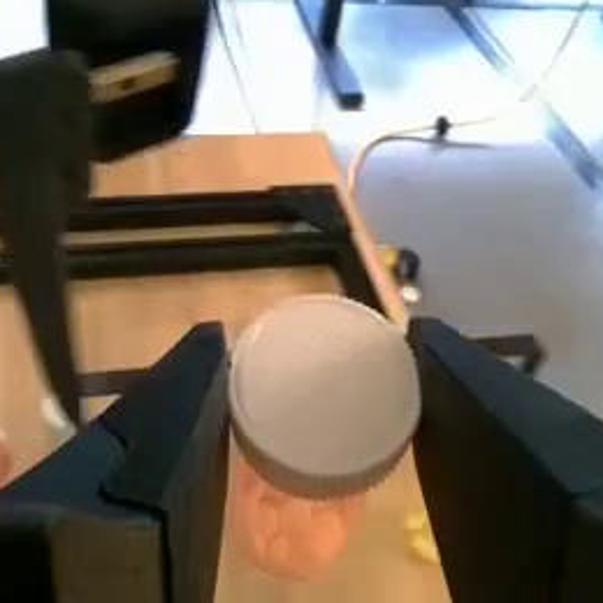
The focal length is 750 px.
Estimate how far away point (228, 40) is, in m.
2.650
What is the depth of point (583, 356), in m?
1.743
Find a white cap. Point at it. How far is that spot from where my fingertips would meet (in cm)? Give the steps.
Where the fingertips would meet: at (325, 350), depth ≈ 10.9 cm
White cap: at (325, 400), depth ≈ 9.4 cm
Ahead = object depth - fingertip depth = 9.4 - 10.9 = -1.5 cm
Right of the fingertips ≈ -0.1 cm
Down from the fingertips ≈ 0.4 cm
Distance = sqrt(ahead^2 + right^2 + down^2) = sqrt((-1.5)^2 + (-0.1)^2 + 0.4^2) = 1.6 cm
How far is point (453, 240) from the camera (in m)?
2.000
